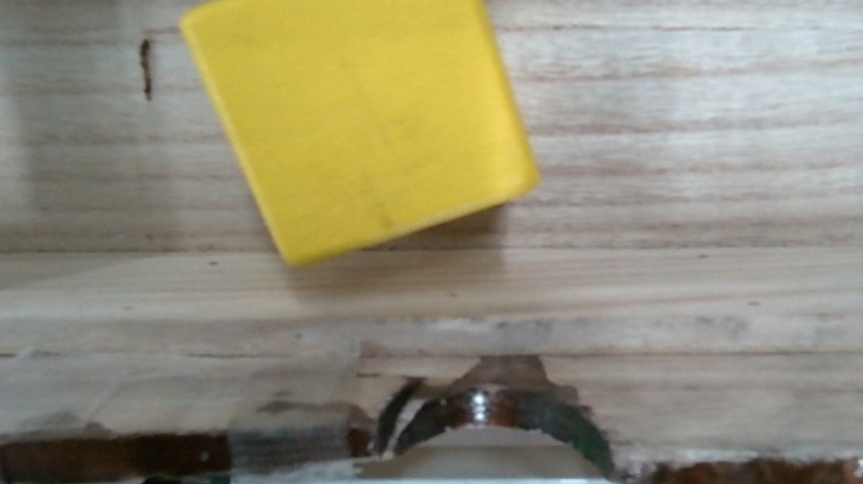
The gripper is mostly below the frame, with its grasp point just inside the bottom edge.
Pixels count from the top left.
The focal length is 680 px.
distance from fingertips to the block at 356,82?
96 mm
